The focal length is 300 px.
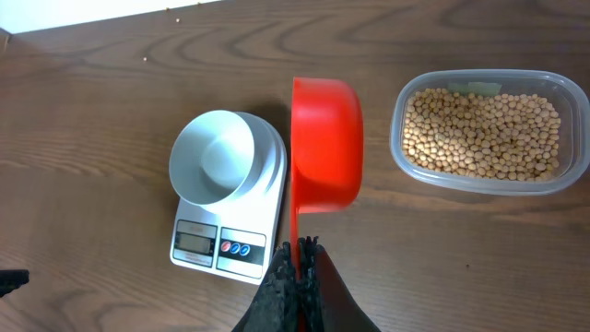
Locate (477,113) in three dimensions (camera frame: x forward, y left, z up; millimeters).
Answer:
(304, -190, 52)

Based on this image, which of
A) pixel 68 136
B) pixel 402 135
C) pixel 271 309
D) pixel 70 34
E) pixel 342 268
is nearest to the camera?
pixel 271 309

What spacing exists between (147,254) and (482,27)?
562mm

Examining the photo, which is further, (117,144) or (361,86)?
(117,144)

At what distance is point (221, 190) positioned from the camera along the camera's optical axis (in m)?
0.392

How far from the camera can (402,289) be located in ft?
1.072

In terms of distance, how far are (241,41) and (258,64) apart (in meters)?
0.064

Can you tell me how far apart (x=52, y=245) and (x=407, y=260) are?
1.933 feet

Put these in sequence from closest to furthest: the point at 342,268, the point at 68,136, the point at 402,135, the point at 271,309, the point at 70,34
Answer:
the point at 271,309 < the point at 402,135 < the point at 342,268 < the point at 68,136 < the point at 70,34

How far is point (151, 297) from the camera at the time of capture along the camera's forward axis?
0.430m

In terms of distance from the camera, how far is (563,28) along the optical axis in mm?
346

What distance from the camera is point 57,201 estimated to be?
1.812 ft

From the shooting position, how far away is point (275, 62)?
1.541 ft

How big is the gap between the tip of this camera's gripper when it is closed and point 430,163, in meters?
0.249

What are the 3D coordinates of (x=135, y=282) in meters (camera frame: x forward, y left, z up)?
(0.446, 0.236, -0.178)

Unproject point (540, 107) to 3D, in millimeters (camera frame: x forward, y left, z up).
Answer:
(289, -243, 56)

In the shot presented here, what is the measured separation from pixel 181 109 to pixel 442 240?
17.19 inches

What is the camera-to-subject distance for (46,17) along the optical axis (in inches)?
27.61

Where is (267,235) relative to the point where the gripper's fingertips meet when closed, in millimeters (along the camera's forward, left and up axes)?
(279, 30, -54)

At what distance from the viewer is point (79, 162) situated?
562 millimetres

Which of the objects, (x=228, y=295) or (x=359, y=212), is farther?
(x=228, y=295)

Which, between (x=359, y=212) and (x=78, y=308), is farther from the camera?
(x=78, y=308)

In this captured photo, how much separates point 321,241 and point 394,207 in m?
0.097

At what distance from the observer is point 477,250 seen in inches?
12.32

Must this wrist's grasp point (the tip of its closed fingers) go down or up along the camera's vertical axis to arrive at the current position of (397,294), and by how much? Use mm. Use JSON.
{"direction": "down", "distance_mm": 108}

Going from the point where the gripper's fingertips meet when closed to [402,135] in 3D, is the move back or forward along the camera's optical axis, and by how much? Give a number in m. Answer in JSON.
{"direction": "forward", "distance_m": 0.213}

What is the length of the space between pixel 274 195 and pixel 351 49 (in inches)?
9.32
